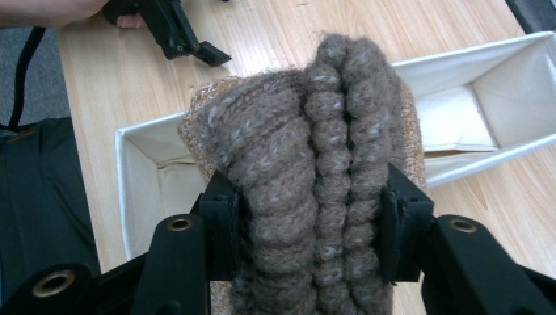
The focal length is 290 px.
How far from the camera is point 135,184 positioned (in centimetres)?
21.7

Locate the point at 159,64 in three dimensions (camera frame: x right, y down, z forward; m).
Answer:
(-0.136, -0.106, 0.327)

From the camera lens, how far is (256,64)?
0.343 m

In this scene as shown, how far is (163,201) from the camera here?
11.13 inches

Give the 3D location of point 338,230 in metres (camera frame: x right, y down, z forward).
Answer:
(0.018, 0.021, 0.083)

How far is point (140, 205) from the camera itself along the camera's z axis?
0.722ft

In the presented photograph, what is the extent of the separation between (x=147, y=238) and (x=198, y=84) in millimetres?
180

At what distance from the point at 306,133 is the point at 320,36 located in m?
0.321

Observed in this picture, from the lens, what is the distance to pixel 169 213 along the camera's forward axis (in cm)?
28.2

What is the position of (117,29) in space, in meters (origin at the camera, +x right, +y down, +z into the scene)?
(-0.188, -0.150, 0.332)

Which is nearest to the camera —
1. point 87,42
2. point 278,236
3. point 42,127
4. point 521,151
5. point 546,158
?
point 278,236

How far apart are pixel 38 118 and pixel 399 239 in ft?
3.840

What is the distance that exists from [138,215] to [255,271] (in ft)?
0.533

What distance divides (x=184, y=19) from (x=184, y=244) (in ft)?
0.911

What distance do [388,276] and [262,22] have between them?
1.146ft

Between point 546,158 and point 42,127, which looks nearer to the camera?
point 546,158

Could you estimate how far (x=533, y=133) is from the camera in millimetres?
296

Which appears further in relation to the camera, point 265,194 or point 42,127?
point 42,127

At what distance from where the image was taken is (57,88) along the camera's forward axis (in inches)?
37.50

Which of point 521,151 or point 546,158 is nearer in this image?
point 521,151

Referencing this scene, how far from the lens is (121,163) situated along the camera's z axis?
7.78 inches

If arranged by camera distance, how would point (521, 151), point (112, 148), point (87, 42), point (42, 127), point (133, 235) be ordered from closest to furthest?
point (133, 235)
point (521, 151)
point (112, 148)
point (87, 42)
point (42, 127)

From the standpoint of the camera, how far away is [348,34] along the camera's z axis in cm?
36.9
